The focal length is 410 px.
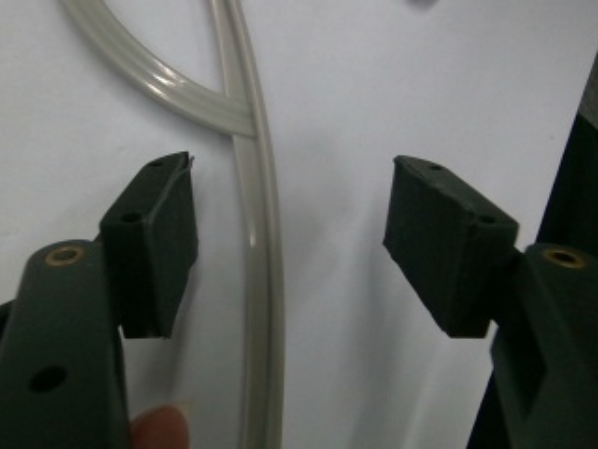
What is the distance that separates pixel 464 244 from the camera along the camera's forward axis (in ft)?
0.256

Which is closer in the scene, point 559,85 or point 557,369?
point 557,369

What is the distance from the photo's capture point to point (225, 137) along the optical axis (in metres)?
0.113

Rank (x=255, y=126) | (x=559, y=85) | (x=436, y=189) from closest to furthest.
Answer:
(x=436, y=189)
(x=255, y=126)
(x=559, y=85)

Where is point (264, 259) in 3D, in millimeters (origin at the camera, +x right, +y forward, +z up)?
(-10, 110, -9)

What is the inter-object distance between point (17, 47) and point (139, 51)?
3.1cm

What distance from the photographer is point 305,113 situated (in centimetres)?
12.1

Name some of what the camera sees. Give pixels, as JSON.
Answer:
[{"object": "white hanger", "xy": [264, 281]}]

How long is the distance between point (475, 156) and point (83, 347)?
13.0cm

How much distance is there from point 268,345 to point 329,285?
0.078ft

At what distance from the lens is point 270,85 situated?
11.9 cm

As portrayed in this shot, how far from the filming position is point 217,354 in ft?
0.343

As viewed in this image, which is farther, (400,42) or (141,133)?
(400,42)

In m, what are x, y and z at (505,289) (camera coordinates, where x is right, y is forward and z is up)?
(0.039, 0.081, -0.012)

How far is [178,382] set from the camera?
10.1 cm

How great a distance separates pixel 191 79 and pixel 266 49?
25 mm

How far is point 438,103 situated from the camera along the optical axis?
137 millimetres

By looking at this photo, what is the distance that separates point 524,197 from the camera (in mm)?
144
